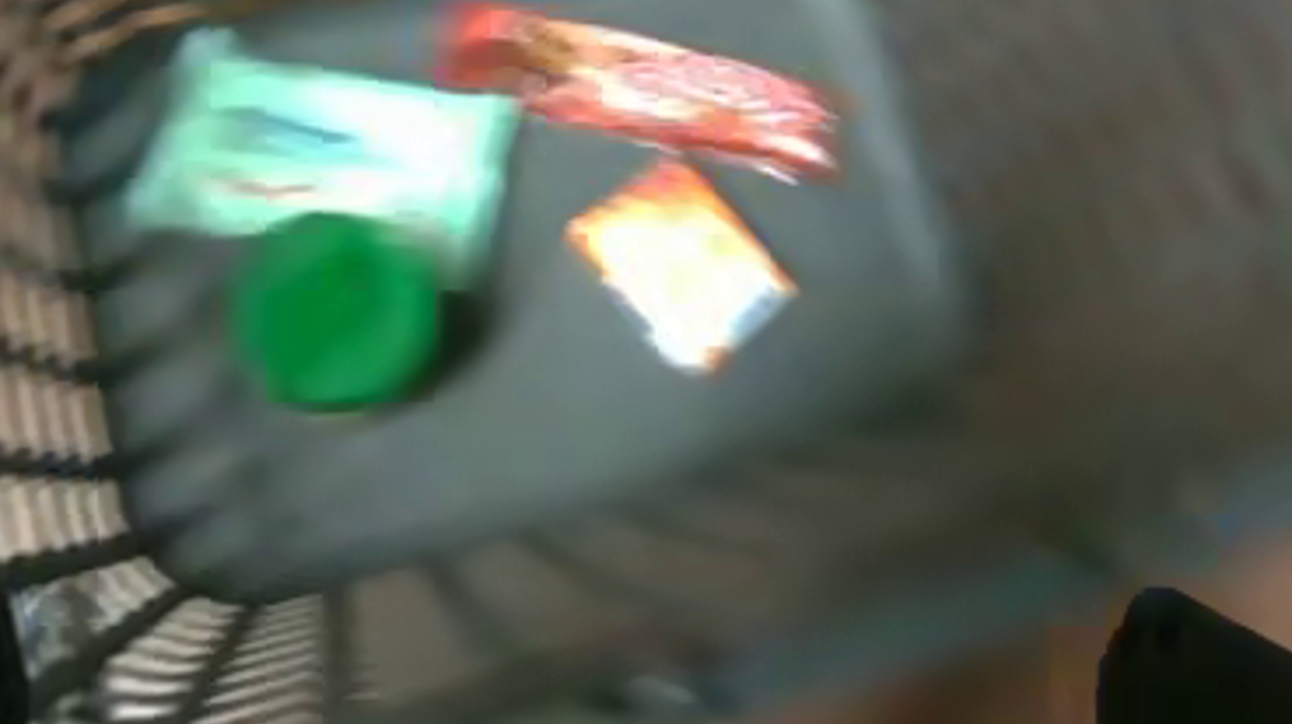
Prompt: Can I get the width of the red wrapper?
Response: Approximately 4.7 centimetres.

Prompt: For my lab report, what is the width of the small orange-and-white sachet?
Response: Approximately 8.1 centimetres.

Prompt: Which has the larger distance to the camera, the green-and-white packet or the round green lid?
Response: The green-and-white packet.

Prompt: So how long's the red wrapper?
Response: Approximately 17.6 centimetres.

